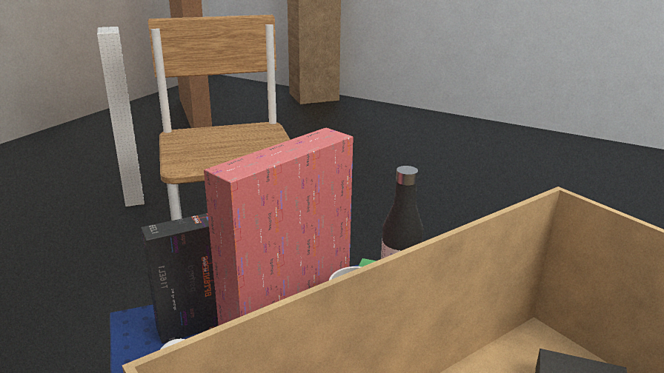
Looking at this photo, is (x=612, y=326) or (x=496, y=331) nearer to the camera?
(x=612, y=326)

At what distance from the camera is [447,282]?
2.283 feet

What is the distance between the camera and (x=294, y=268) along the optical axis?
30.82 inches

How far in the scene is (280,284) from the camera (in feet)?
2.530

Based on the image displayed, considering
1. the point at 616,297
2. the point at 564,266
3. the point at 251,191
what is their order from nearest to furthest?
1. the point at 251,191
2. the point at 616,297
3. the point at 564,266

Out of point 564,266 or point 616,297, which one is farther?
point 564,266

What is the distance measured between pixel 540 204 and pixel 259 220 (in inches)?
14.75

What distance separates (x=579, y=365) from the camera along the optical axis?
2.383 feet

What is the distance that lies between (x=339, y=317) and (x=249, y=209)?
0.177 meters

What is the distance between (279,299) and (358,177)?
6.668ft

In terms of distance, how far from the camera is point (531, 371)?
767 mm

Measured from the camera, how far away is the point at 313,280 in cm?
82.3

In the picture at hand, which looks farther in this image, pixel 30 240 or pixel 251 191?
pixel 30 240

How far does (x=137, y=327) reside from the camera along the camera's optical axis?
2.773 feet

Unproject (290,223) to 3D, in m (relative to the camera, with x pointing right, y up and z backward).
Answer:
(-0.055, -0.049, -0.747)

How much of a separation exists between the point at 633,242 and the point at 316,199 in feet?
1.328

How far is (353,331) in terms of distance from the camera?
62.1 centimetres

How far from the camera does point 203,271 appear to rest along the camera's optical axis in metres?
0.797

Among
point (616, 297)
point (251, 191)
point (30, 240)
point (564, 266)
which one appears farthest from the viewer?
point (30, 240)

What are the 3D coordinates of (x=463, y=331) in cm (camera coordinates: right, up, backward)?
(17.6, -19.5, -76.2)

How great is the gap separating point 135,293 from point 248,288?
134.6 cm

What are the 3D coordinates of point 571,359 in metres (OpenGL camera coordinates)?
(0.310, -0.224, -0.737)

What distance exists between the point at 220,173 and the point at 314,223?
6.71 inches
